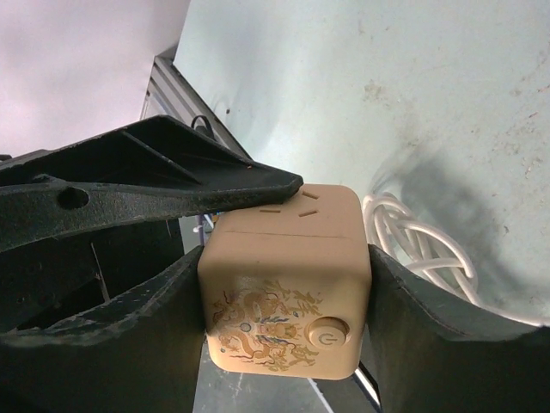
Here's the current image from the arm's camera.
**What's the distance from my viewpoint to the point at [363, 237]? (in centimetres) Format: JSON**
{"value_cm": 12.4}

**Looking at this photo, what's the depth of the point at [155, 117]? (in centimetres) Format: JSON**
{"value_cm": 17.1}

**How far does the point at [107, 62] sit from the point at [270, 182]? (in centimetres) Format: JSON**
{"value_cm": 64.1}

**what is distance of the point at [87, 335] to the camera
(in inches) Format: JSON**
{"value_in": 2.6}

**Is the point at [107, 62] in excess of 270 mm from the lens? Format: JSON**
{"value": true}

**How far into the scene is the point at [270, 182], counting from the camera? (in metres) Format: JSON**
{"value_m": 0.143}

